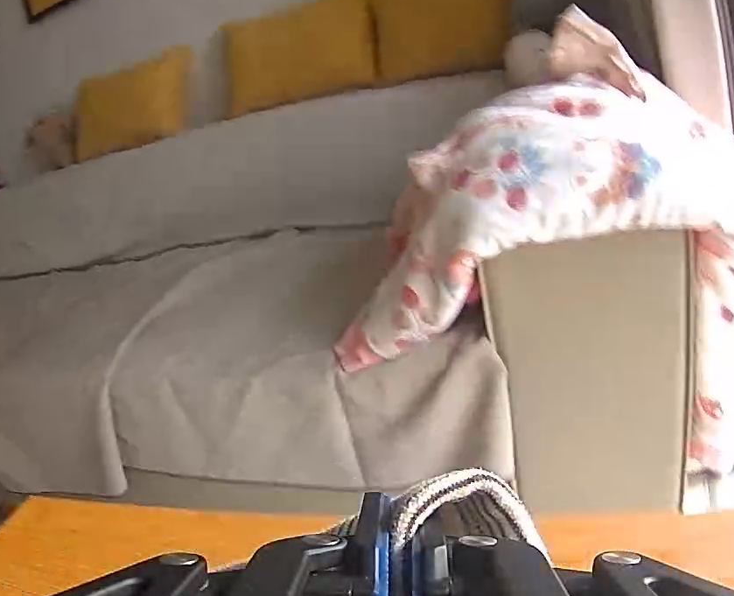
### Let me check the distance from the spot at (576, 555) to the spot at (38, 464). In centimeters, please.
108.1

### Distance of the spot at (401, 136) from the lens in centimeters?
136.9

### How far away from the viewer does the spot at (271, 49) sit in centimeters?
149.7

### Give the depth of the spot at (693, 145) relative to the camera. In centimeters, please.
60.2

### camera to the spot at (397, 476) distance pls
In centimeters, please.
83.4

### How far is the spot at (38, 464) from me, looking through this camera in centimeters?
109.9

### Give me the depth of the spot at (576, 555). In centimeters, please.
33.0

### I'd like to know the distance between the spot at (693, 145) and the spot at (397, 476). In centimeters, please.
54.6

